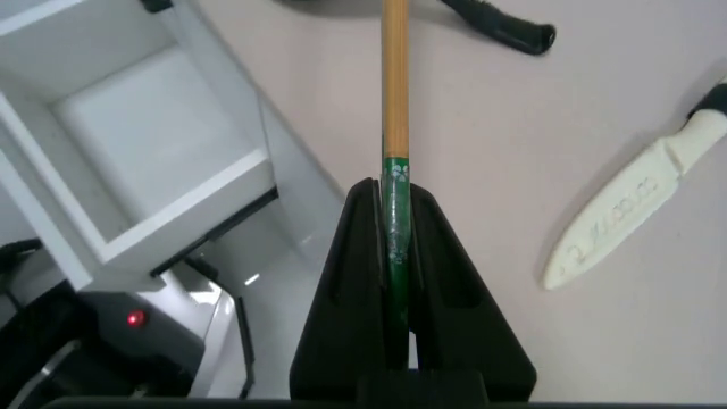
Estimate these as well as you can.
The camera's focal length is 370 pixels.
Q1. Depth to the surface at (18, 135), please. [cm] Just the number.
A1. 43.5

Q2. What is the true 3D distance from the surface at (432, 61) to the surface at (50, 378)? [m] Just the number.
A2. 0.832

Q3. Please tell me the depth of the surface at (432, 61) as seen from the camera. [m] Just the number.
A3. 0.228

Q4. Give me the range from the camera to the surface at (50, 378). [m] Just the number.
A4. 0.652

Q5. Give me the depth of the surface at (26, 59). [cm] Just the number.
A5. 49.2

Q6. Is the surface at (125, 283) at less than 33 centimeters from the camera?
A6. Nope

